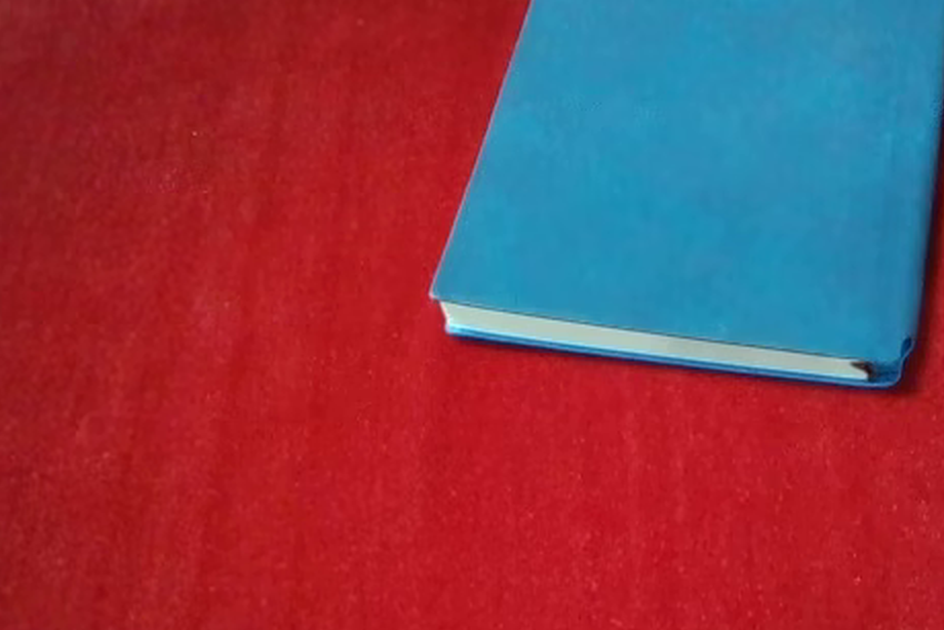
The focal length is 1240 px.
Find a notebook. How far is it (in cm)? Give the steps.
Position in the image: (704, 181)
Endpoints: (496, 110), (936, 161)
Size in pixels = sqrt((936 - 496)^2 + (161 - 110)^2) = 443 px
Real size: about 15.4 cm
Distance from the camera = focal length * real size / size in pixels = 1240 * 15.4 / 443 = 43.1 cm
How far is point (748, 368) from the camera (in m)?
0.40
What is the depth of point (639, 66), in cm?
45.4
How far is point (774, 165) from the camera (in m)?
0.42
